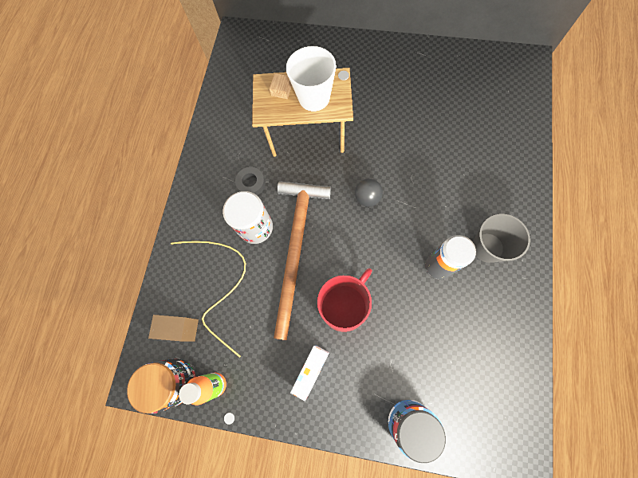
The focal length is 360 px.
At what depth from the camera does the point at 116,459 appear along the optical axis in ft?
4.919

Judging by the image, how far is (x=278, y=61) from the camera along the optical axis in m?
0.876

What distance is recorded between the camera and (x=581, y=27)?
6.431 feet

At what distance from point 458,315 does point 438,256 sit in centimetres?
14.6

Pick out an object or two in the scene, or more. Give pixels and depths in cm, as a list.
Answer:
- jar (417, 431): 55.1 cm
- cup (502, 239): 71.6 cm
- mug (345, 302): 70.5 cm

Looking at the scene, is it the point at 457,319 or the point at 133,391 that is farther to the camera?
the point at 457,319

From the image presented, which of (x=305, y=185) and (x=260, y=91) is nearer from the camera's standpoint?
(x=260, y=91)

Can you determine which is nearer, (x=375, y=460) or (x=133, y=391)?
(x=133, y=391)

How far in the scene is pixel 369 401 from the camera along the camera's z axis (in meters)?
0.658

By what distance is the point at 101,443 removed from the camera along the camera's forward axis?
4.984ft

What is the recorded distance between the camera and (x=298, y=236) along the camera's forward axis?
0.727 metres

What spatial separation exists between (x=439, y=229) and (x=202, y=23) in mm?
1555

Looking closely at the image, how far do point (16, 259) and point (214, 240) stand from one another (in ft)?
5.303

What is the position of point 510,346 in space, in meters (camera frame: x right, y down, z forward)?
(0.356, 0.199, 0.671)

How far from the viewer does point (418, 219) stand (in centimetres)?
74.8

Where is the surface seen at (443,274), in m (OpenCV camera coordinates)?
(0.228, 0.065, 0.664)

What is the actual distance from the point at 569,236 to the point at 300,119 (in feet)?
5.072

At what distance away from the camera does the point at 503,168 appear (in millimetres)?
769
